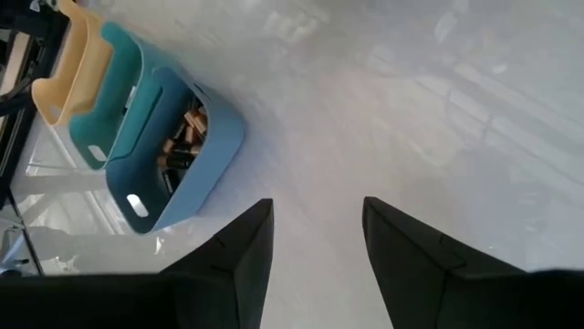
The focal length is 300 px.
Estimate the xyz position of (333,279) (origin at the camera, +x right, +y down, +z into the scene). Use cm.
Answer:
(3.6, 9.7, 25.0)

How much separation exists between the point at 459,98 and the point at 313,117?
0.11m

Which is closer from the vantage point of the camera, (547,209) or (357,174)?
(547,209)

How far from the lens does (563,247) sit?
0.17 meters

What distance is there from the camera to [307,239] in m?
0.26

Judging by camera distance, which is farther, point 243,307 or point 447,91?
point 447,91

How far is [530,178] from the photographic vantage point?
183 mm

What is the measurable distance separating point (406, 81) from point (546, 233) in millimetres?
131

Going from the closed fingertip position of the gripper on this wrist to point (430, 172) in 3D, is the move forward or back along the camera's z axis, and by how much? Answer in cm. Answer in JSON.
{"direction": "forward", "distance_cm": 10.4}

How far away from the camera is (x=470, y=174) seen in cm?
20.0

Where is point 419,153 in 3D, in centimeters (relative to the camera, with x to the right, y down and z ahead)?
(9.4, -0.8, 21.7)

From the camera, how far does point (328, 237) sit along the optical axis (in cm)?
25.2

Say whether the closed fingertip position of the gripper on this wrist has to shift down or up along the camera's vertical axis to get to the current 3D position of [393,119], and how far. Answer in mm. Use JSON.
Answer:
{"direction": "up", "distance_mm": 53}

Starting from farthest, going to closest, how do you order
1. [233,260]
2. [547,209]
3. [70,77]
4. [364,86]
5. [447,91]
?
[70,77] > [364,86] > [447,91] > [547,209] > [233,260]

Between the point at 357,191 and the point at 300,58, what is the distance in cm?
12.9

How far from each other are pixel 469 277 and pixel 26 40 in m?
0.77

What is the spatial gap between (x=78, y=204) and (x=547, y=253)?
22.96 inches

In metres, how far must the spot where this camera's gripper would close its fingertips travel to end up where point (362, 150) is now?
0.14

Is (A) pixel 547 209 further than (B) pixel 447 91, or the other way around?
(B) pixel 447 91

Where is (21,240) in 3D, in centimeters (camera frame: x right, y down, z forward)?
(-53.8, 15.3, 59.0)

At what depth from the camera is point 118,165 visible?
1.062 feet

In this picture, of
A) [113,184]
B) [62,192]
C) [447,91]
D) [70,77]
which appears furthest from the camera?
[62,192]

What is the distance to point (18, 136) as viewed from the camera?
57.7 cm

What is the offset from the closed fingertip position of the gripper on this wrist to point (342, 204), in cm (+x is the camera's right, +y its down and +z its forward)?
(3.3, 1.5, 13.7)

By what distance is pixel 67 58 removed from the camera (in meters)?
0.42

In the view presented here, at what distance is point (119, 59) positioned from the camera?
1.165 feet

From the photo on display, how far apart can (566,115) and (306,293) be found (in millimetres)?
225
